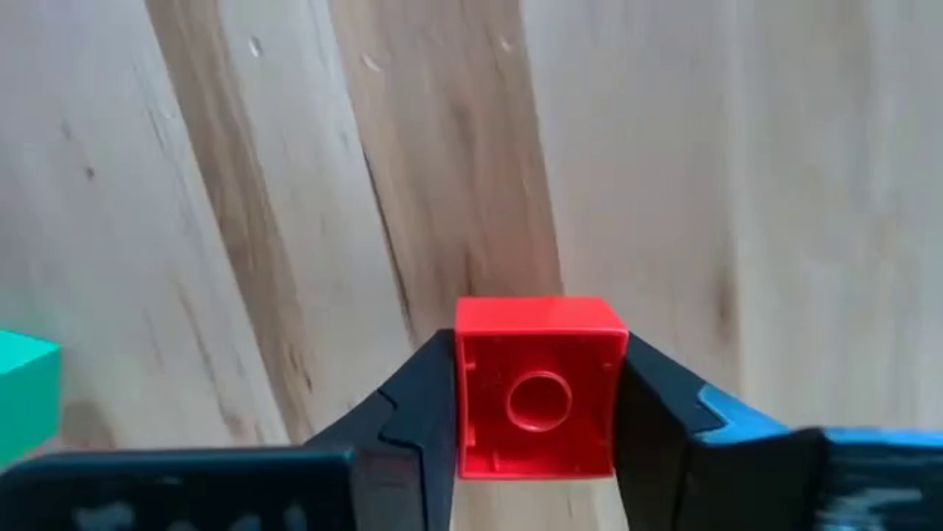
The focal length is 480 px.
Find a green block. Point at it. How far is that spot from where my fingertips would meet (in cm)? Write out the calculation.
Where the fingertips would meet: pixel (527, 348), depth ≈ 10.9 cm
Green block: pixel (31, 362), depth ≈ 13.2 cm
Ahead = object depth − fingertip depth = 13.2 − 10.9 = 2.3 cm
Right of the fingertips ≈ -13.6 cm
Down from the fingertips ≈ 0.8 cm
Total distance = √(ahead² + right² + down²) = √(2.3² + (-13.6)² + 0.8²) = 13.8 cm
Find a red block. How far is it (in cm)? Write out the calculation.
Position in the image: (541, 345)
Edges: (542, 298), (542, 478)
Size in the image = 478 − 298 = 180 px
Real size ≈ 3.6 cm
Depth = focal length × real size ÷ size in the image = 480 × 3.6 ÷ 180 = 9.6 cm
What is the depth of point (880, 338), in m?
0.124
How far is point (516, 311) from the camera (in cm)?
9.9
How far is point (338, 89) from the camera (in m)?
0.117
